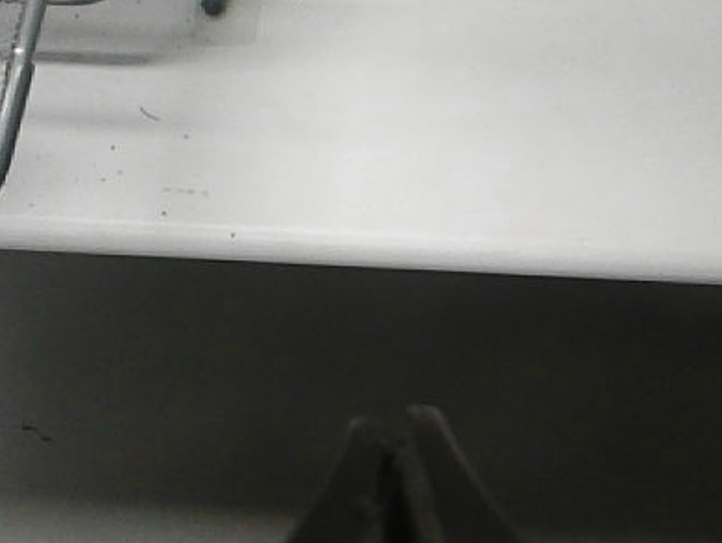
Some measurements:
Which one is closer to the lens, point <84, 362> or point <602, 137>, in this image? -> point <602, 137>
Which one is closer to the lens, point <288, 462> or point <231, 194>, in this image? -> point <231, 194>
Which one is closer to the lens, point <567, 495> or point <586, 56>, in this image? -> point <586, 56>
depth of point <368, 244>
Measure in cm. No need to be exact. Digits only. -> 38
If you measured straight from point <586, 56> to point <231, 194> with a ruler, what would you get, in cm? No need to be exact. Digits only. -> 17
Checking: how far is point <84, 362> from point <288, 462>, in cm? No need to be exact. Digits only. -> 28
